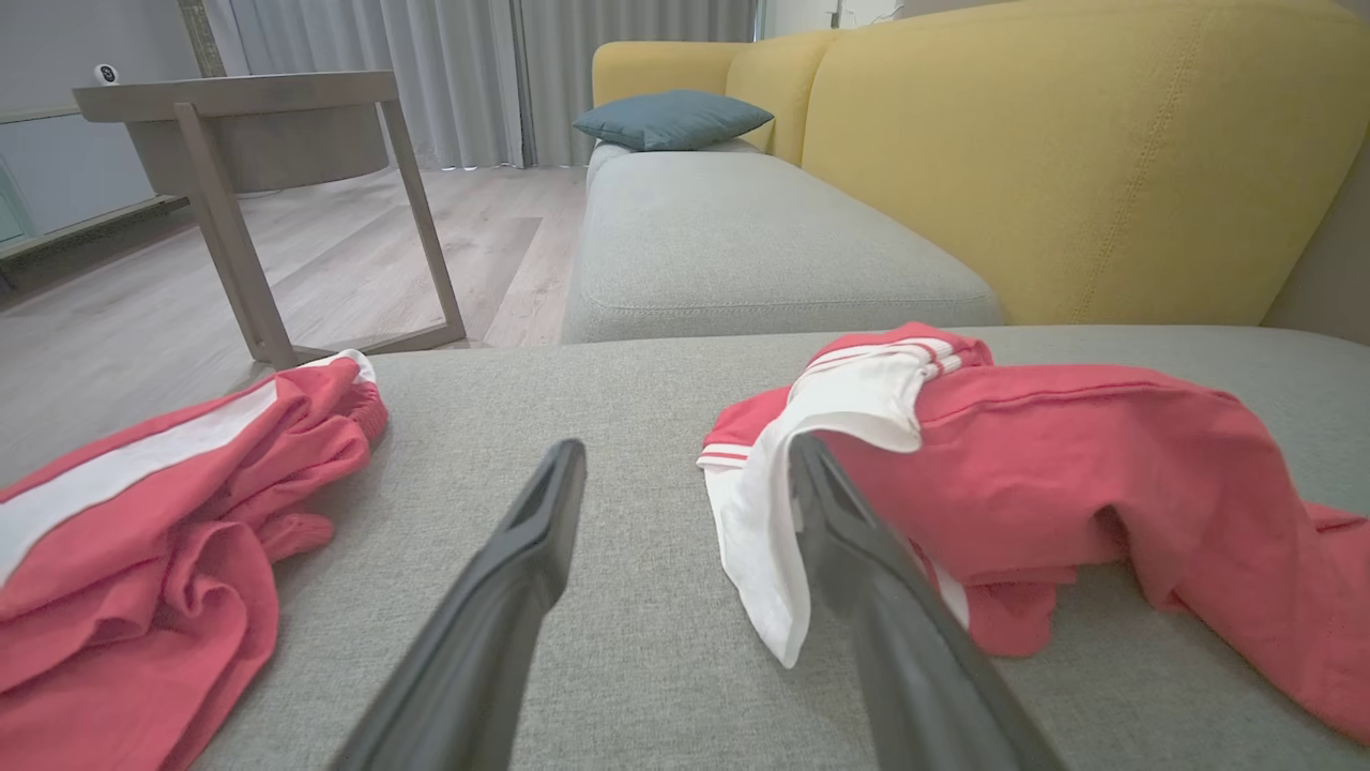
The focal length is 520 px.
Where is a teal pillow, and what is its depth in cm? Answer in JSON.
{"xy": [678, 119], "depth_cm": 155.9}
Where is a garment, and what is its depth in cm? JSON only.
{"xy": [1067, 467], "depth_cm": 16.1}
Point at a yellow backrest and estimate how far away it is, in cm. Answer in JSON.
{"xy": [1110, 142], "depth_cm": 55.4}
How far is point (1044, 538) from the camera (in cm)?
16.3
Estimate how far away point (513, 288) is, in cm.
157.7
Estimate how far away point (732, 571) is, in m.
0.222
